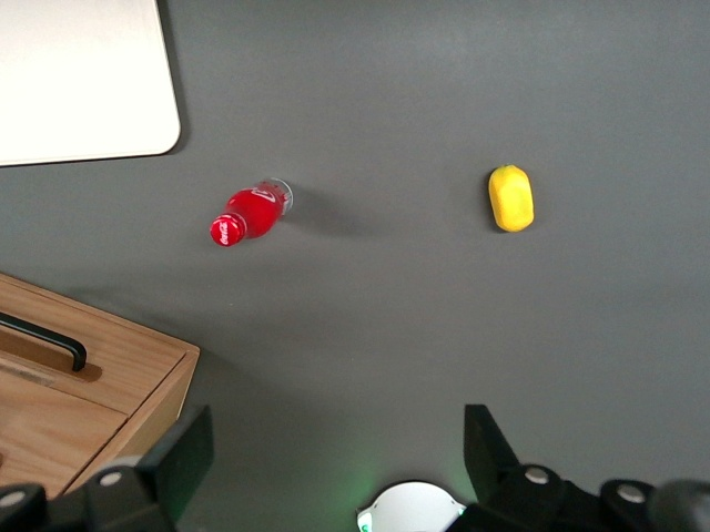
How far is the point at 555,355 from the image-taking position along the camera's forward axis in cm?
61.3

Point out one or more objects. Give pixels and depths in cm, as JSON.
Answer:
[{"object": "tray", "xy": [78, 78], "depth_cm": 50.3}]

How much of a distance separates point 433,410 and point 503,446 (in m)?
0.567

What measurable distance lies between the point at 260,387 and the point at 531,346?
401 mm

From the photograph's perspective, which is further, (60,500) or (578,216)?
(578,216)

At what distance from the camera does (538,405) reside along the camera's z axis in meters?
0.640

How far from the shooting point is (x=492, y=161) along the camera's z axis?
0.529 m

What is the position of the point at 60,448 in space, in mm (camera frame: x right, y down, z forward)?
(-279, 169, 393)

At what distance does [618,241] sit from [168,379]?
60.8cm

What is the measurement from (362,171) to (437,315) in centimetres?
22.3

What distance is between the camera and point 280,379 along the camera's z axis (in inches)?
24.88

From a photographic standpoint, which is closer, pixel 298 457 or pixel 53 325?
pixel 53 325

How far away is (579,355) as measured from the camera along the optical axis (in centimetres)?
61.3

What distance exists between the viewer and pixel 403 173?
53.5 cm

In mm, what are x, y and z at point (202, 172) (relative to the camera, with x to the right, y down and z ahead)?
(-199, -119, 538)

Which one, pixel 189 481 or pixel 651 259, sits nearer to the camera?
pixel 189 481

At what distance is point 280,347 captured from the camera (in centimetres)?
61.5

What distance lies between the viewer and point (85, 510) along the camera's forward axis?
0.288 feet
